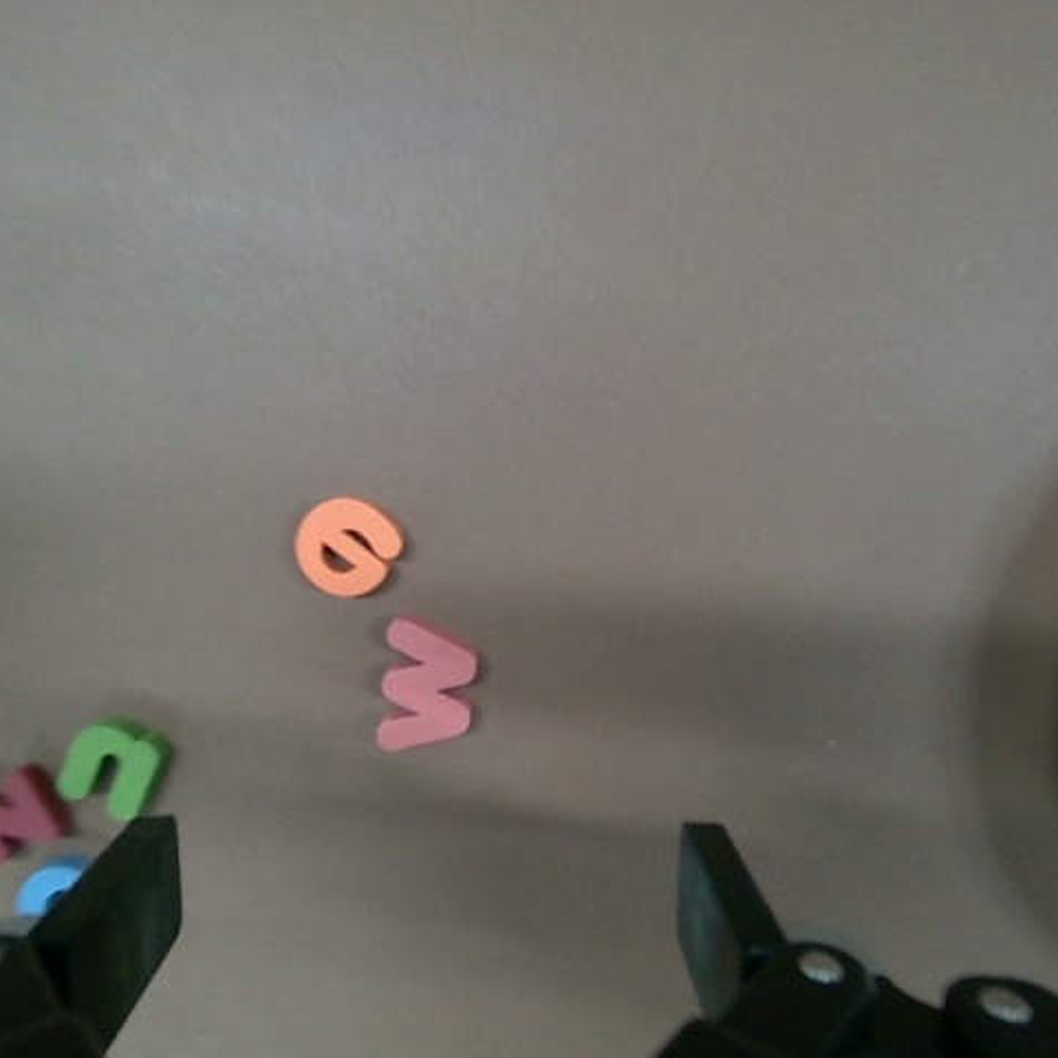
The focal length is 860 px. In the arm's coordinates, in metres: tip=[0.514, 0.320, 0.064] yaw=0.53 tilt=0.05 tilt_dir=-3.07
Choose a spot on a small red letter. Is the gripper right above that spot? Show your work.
Small red letter: pixel (12, 814)
Where the gripper would land: (461, 733)
Gap right in the image ~ -0.125 m
Gap up in the image ~ -0.024 m
Image right, in the arm's axes = (cos(yaw), sin(yaw)) = (cos(0.53), sin(0.53)) = (0.863, 0.506)
Image up, in the arm's axes = (-sin(yaw), cos(yaw)) = (-0.506, 0.863)
Move = gap right * image right + gap up * image up = -0.125 * (0.863, 0.506) + (-0.024) * (-0.506, 0.863) = (-0.096, -0.084) m
New position = tip + move = (0.514, 0.320) + (-0.096, -0.084) = (0.418, 0.236) m
Distance to move = sqrt((-0.096)**2 + (-0.084)**2) = 0.128 m
Lined up (within 0.02 m)? 0.128 >= 0.02, so no
